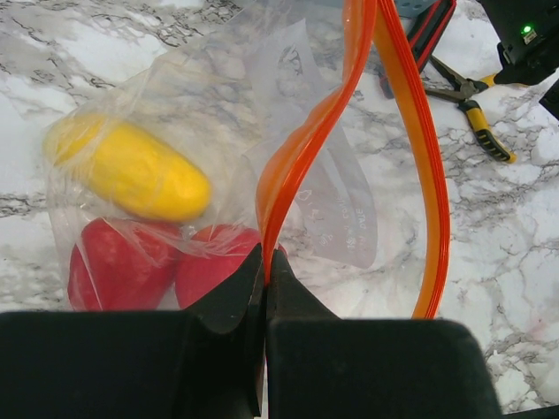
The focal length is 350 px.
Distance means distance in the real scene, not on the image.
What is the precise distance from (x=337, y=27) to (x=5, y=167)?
0.314m

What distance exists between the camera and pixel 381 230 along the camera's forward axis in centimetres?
36.2

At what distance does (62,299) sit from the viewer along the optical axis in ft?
0.886

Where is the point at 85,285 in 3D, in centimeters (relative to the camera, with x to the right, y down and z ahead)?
(-13.2, 5.2, 23.4)

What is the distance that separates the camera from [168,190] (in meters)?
0.249

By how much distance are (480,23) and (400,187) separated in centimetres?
24.2

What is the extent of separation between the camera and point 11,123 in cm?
26.7

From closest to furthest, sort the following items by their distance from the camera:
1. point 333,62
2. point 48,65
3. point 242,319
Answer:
point 242,319 < point 48,65 < point 333,62

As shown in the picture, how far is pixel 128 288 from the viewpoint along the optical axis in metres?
0.241

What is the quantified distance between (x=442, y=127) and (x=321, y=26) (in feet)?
0.585

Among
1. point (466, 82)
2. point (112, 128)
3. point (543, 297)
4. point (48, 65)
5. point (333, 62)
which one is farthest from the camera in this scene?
point (543, 297)

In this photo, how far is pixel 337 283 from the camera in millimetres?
343

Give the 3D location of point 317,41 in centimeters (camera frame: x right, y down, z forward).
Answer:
(3.8, -16.6, 34.1)

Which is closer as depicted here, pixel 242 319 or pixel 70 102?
pixel 242 319

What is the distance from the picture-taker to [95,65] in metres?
0.287

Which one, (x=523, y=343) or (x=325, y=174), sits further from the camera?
(x=523, y=343)

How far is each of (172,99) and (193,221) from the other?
111mm

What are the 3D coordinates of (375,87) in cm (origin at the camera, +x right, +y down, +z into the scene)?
(10.3, -13.0, 37.0)

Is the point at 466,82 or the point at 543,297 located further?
the point at 543,297

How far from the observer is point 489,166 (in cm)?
41.3

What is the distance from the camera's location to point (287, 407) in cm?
2.8

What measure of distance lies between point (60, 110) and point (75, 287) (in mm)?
144

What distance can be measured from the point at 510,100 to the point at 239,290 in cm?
48.0
